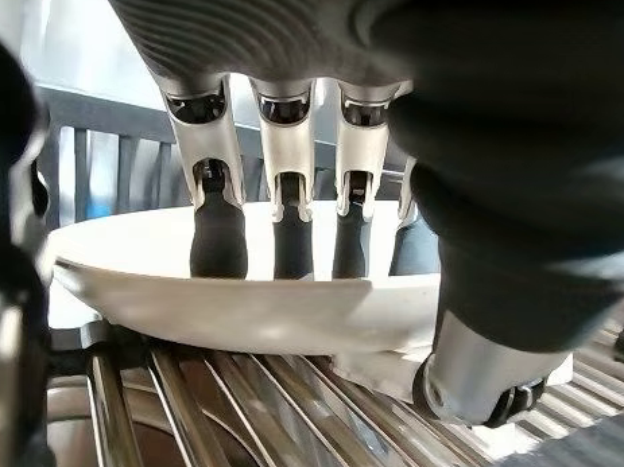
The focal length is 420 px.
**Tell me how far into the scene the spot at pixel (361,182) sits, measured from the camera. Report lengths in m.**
0.156 m

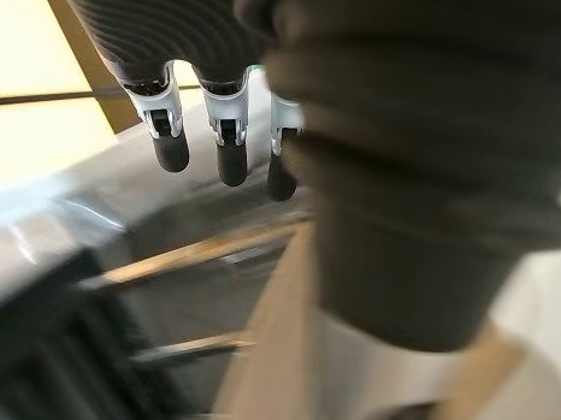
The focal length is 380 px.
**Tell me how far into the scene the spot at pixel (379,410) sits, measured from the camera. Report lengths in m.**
0.086 m

